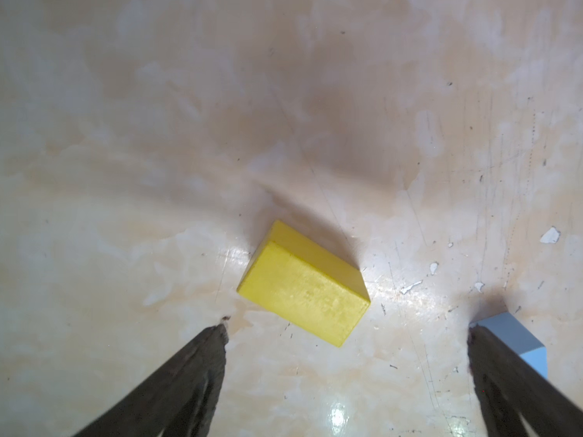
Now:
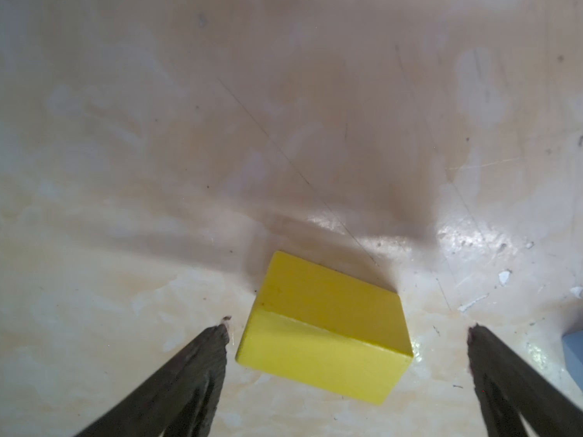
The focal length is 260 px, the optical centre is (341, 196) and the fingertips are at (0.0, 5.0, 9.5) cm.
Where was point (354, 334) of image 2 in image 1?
[333, 279]
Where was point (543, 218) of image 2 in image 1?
[459, 226]
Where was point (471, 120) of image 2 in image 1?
[421, 151]
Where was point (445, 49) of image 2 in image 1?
[411, 107]
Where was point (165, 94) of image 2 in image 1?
[230, 88]
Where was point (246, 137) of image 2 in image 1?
[278, 130]
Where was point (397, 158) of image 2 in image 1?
[375, 166]
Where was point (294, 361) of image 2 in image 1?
[284, 295]
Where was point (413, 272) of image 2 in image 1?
[373, 254]
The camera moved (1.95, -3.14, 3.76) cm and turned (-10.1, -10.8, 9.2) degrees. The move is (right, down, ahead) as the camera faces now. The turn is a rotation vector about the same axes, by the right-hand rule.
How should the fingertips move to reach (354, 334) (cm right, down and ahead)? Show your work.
Match in image 1: (333, 279)
Lens distortion: small
Corrected for the turn = (333, 279) rotated by (10.1, 10.8, -9.2) degrees = (391, 228)
Parallax in y = 228 - 334 = -106 px
Pixels from centre = 228 - 196 = 32 px
Depth = (focal length * move down - pixels from centre * move ahead) / parallax = (260 * (-3.14) - 32 * 3.76) / (-106) = (-816.4 - 120.32) / (-106) = -936.72 / (-106) = 8.8 cm
Right of the camera: about 0.4 cm
Down from the camera: about 4.4 cm
Offset = (right, down, depth) - fingertips = (0.4, 4.4, 8.8) - (0.0, 5.0, 9.5) = (0.4, -0.6, -0.7) cm
Would the fingertips close on that exact spot? yes
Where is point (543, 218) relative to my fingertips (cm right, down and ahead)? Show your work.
Match in image 1: (459, 226)
Lens distortion: small
Corrected for the turn = (459, 226) rotated by (10.1, 10.8, -9.2) degrees = (525, 155)
Parallax in y = 155 - 218 = -63 px
Pixels from centre = 155 - 196 = -41 px
Depth = (focal length * move down - pixels from centre * move ahead) / parallax = (260 * (-3.14) - (-41) * 3.76) / (-63) = (-816.4 - (-154.16)) / (-63) = -662.24 / (-63) = 10.5 cm
Right of the camera = (x - centre x) * depth / focal length = (543 - 341) * 10.5 / 260 = 8.2 cm
Down from the camera = (y - centre y) * depth / focal length = (218 - 196) * 10.5 / 260 = 0.9 cm
Offset = (right, down, depth) - fingertips = (8.2, 0.9, 10.5) - (0.0, 5.0, 9.5) = (8.2, -4.1, 1.0) cm
Would the fingertips close on that exact spot? no
